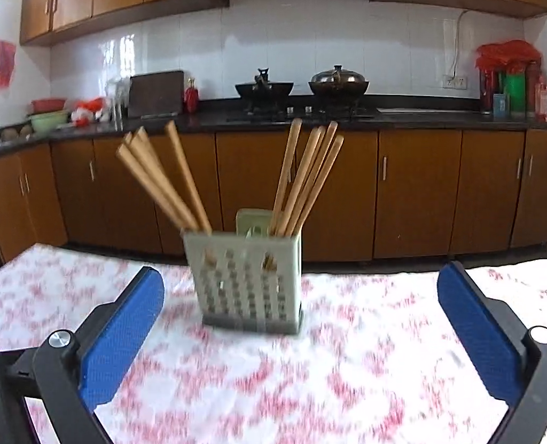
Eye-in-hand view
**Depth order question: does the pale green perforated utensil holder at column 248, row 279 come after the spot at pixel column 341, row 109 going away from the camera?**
no

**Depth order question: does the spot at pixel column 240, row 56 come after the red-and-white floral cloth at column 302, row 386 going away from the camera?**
yes

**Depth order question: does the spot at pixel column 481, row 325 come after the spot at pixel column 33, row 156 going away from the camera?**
no

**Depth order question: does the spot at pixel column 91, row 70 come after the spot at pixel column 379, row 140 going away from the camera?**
yes

